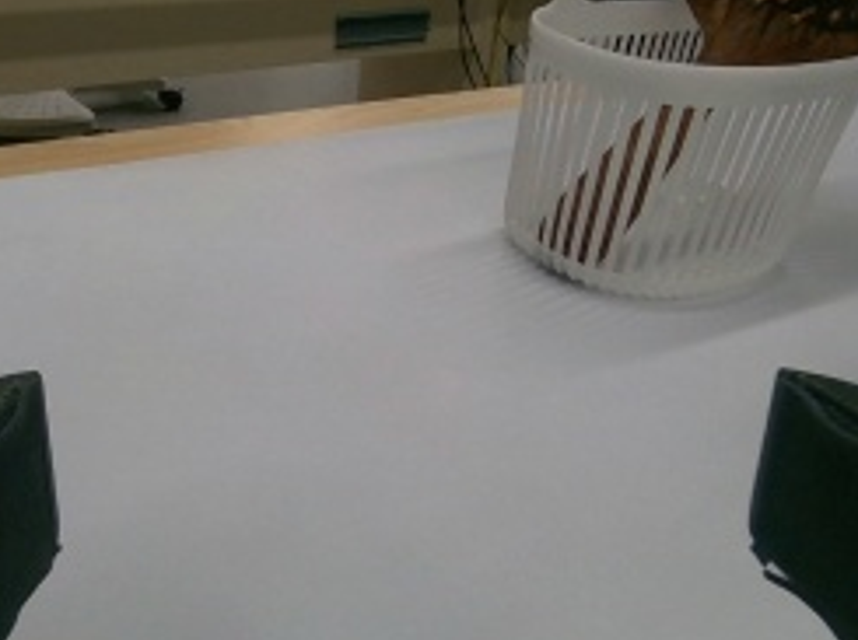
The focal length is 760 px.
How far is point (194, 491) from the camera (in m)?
0.22
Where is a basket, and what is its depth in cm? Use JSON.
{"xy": [670, 148], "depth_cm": 26.5}
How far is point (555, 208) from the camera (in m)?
0.30
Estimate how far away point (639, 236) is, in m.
0.29
